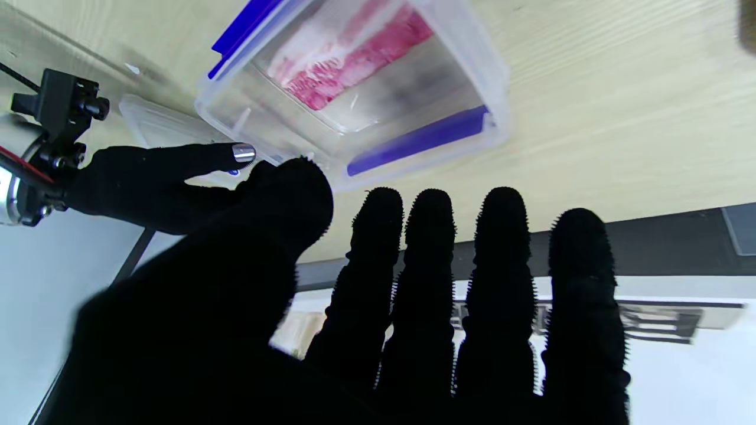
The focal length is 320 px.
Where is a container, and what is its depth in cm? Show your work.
Pixel: (408, 115)
Edge pixels: (199, 95), (506, 95)
Size in the image = 506 − 199 = 307 px
Physical size ≈ 29.1 cm
Distance = focal length × physical size ÷ size in the image = 320 × 29.1 ÷ 307 = 30.3 cm
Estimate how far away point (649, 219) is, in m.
0.42
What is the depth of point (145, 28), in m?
0.26
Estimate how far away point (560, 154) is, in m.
0.32
